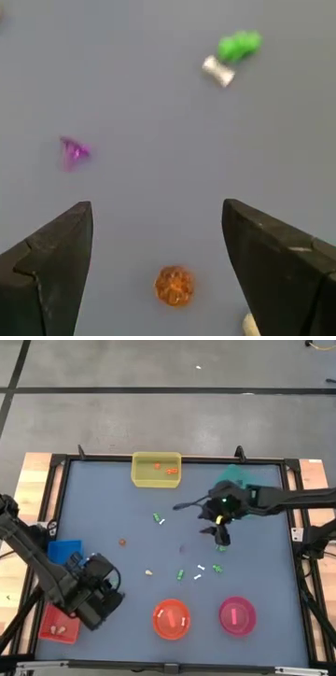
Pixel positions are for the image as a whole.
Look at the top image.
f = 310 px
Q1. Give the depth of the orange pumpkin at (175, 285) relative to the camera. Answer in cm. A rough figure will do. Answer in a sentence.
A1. The estimated depth of the orange pumpkin at (175, 285) from the camera is 18 cm.

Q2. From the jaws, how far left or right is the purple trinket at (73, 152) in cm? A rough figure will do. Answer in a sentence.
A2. Measured sideways from the fingers, the position of the purple trinket at (73, 152) is 5 cm to the left.

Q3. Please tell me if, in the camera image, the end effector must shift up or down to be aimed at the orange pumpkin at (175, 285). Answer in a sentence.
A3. To aim directly at the orange pumpkin at (175, 285), the end effector must shift, in its own camera frame, down.

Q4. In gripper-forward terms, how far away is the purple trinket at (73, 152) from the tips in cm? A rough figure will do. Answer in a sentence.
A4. The approach-axis offset between the TCP and the purple trinket at (73, 152) is 11 cm.

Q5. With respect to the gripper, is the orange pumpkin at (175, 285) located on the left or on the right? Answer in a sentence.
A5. The lateral correction needed for the orange pumpkin at (175, 285) is to the right.

